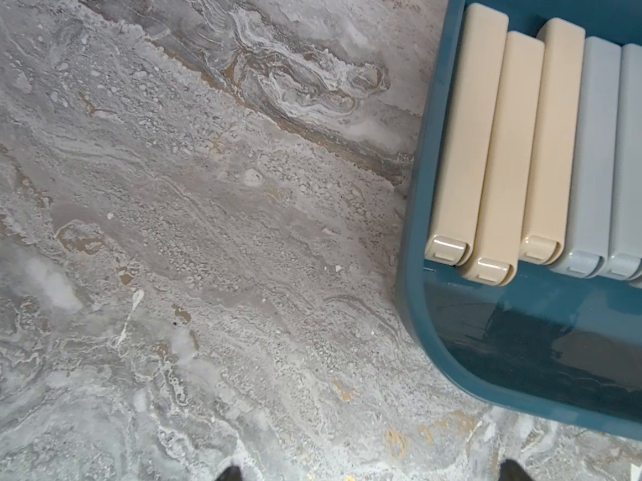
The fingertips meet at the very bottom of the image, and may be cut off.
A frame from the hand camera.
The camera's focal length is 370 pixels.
Query: Along the gripper's axis, how far is the beige bar at x=475, y=87 ahead of the jaws?
a) 0.259 meters
b) 0.401 meters
c) 0.619 meters
d) 0.168 meters
Result: d
Query: If you want to line up with the beige bar at x=475, y=87, is it a left or a right move?
a) left
b) right
Result: b
Query: Quick one: in the hand's frame, is the beige bar at x=475, y=87 up or down from the tool line, and how far?
a) down by 0.077 meters
b) up by 0.077 meters
Result: b
